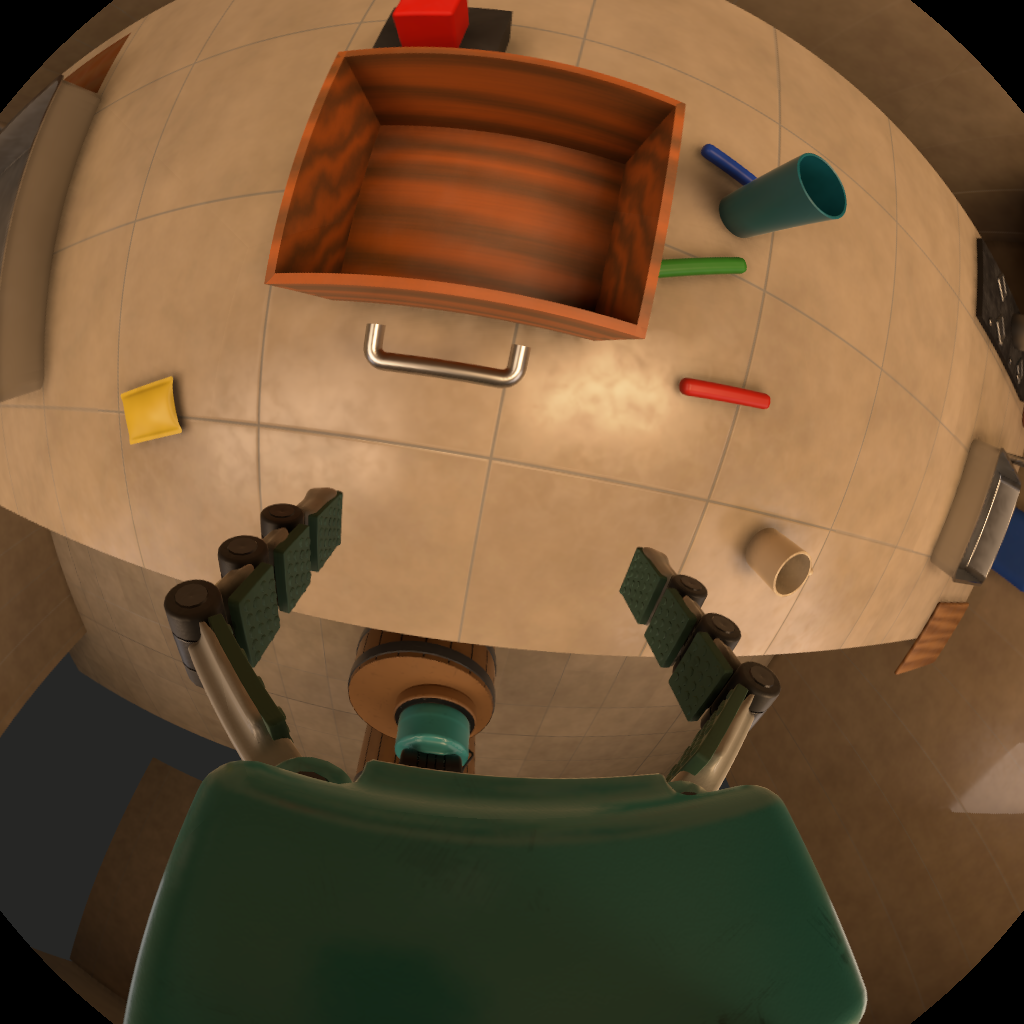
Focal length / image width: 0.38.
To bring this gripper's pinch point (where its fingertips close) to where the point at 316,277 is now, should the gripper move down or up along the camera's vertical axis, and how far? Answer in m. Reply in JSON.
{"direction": "up", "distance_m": 0.176}

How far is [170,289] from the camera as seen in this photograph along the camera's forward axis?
1.051 feet

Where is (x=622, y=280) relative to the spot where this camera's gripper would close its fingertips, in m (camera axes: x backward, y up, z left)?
(-0.131, 0.207, -0.101)

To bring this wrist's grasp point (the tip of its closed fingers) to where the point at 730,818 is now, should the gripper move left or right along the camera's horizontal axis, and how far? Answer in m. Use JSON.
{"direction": "right", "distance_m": 0.038}

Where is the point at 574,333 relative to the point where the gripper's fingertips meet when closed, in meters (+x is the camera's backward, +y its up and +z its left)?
(-0.196, 0.184, -0.068)

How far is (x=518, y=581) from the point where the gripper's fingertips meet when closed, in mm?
382

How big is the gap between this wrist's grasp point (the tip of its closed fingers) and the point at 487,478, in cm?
31.7

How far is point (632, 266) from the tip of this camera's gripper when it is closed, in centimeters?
25.7

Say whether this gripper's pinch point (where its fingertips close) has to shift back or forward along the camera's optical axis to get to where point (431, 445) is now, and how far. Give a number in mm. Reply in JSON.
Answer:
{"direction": "forward", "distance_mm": 292}

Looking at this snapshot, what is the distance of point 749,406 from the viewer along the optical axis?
42.5 cm

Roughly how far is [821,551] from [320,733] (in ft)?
8.705

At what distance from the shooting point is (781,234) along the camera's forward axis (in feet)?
1.118

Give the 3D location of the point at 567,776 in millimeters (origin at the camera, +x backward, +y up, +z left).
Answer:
(-2305, -1865, -391)

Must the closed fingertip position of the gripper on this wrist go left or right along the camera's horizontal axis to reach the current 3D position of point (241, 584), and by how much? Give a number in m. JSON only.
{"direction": "left", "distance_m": 0.055}

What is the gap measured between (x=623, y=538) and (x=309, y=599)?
0.459 meters

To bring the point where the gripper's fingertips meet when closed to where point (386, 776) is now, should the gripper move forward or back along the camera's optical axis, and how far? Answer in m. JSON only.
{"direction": "back", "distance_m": 0.109}

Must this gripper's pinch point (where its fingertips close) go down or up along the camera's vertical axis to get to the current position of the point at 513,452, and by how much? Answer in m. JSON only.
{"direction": "up", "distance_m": 0.082}

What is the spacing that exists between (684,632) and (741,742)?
0.143 feet

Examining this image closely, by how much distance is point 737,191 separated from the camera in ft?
0.946

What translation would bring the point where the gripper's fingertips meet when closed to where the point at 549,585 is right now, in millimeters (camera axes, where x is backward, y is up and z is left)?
(-379, -88, -60)
